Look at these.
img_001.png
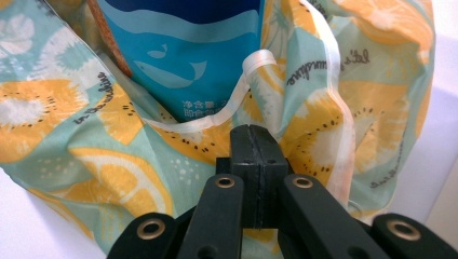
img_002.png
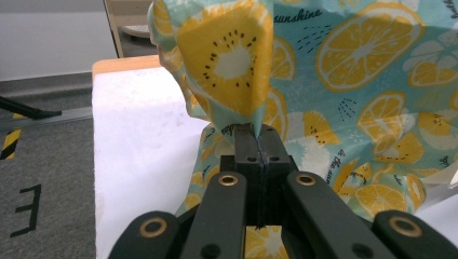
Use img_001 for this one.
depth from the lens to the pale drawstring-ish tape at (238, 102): 5.0 inches.
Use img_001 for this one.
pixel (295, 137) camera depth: 3.7 inches.
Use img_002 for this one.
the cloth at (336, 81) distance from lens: 5.9 inches.
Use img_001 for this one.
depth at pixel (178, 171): 4.2 inches.
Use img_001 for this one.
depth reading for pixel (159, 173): 4.0 inches.
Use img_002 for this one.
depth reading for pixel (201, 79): 3.8 inches.
